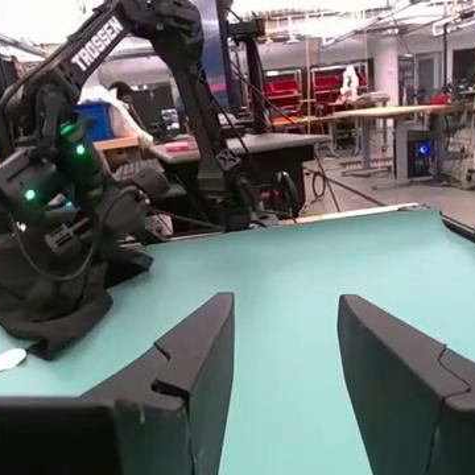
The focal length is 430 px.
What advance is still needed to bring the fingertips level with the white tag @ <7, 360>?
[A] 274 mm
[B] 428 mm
A
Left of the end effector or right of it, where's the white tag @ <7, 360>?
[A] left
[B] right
A
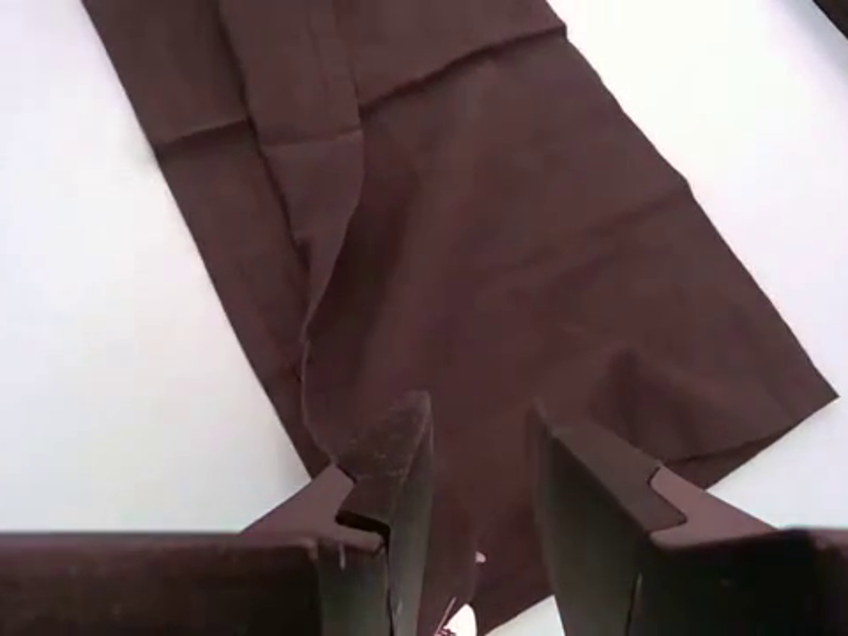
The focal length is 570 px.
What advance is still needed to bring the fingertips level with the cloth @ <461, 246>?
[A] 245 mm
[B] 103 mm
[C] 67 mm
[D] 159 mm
D
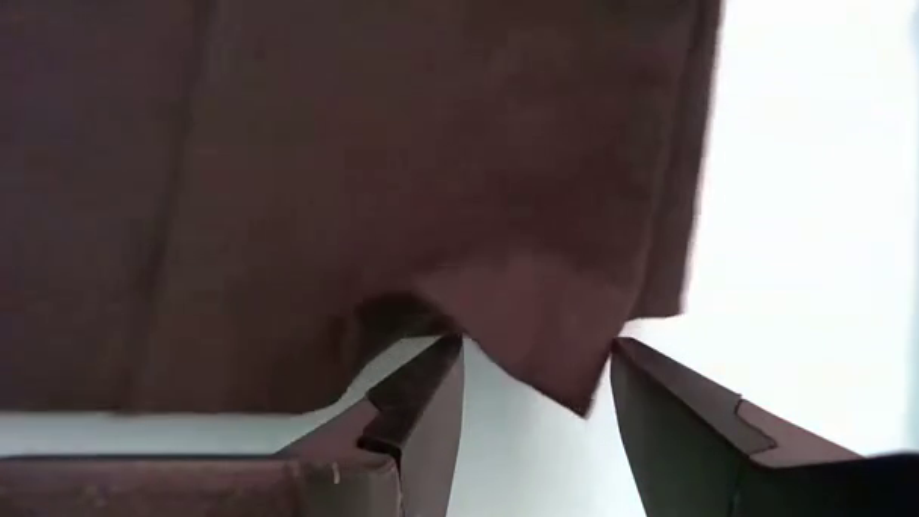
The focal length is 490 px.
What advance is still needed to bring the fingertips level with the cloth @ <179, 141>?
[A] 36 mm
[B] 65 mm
A
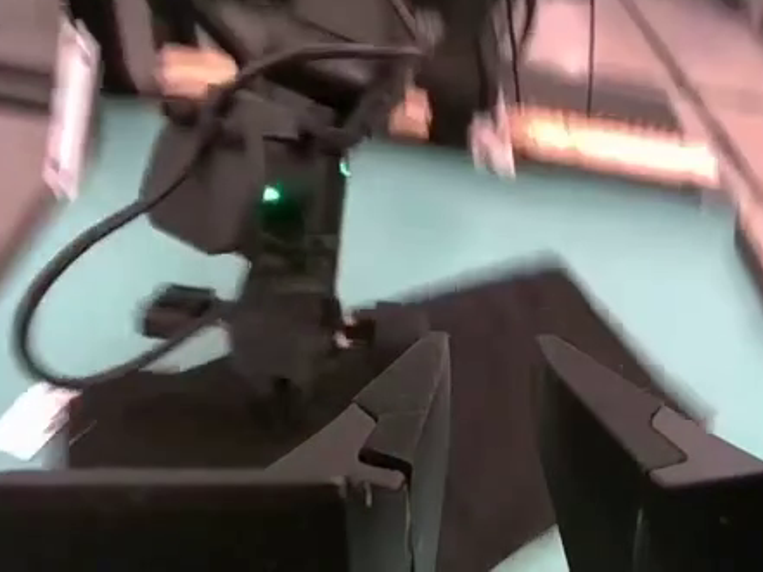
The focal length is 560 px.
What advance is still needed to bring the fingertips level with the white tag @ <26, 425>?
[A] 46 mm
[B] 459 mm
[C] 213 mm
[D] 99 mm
C
